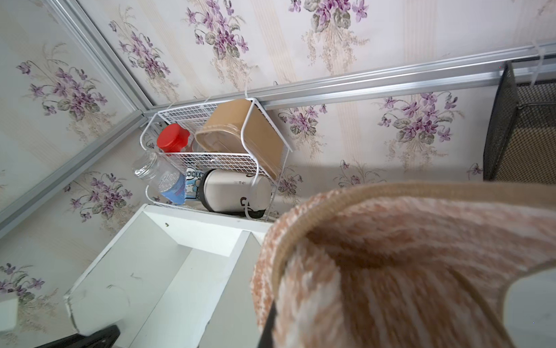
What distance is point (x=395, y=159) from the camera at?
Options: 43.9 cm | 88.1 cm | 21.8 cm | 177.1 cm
43.9 cm
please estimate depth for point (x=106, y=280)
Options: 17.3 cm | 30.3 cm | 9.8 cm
30.3 cm
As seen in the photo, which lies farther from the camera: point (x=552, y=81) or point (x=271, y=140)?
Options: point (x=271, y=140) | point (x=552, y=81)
point (x=271, y=140)
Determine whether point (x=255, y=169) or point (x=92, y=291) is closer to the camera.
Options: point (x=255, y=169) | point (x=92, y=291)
point (x=92, y=291)
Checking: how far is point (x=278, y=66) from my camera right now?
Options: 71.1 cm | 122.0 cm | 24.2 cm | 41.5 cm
41.5 cm
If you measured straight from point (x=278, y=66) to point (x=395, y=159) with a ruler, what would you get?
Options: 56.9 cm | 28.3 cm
28.3 cm
